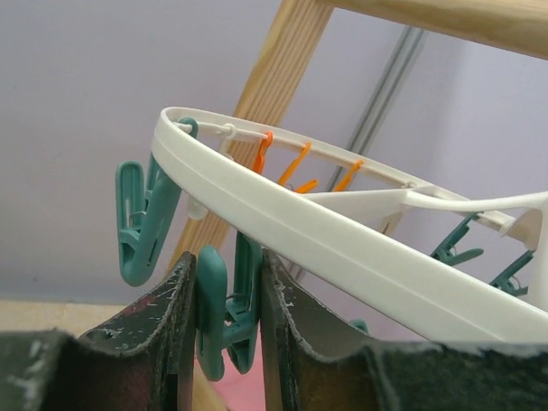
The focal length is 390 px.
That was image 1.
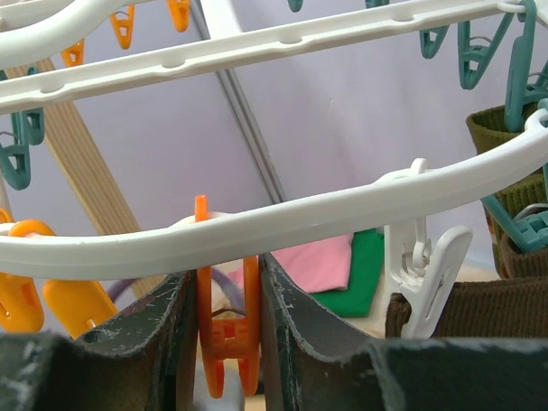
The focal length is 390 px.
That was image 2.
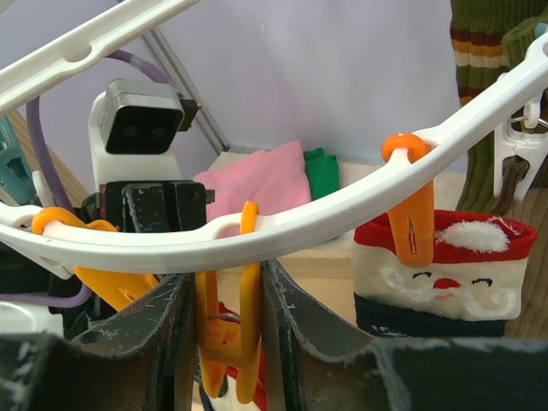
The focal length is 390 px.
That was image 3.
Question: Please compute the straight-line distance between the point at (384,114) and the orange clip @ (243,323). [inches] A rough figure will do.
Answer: 22 inches

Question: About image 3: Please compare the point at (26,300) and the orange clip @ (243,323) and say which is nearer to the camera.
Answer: The orange clip @ (243,323)

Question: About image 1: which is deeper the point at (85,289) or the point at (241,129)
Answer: The point at (85,289)

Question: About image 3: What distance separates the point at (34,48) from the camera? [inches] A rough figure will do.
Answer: 24 inches

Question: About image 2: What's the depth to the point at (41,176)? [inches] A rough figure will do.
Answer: 26 inches

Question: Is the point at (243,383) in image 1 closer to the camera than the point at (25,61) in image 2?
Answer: No

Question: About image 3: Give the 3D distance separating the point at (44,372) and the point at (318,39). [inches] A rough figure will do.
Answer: 24 inches

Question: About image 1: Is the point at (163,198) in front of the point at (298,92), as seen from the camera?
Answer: Yes

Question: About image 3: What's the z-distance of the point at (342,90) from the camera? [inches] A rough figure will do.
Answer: 25 inches

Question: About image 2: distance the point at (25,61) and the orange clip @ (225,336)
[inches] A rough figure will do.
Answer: 9 inches

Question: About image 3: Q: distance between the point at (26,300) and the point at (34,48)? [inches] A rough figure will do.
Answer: 20 inches

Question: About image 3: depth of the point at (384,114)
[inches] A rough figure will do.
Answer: 25 inches

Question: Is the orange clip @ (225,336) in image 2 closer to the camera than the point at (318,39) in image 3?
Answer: Yes

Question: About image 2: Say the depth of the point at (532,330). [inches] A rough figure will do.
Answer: 8 inches

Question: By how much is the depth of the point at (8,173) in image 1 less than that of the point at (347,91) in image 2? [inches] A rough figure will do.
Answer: 4 inches

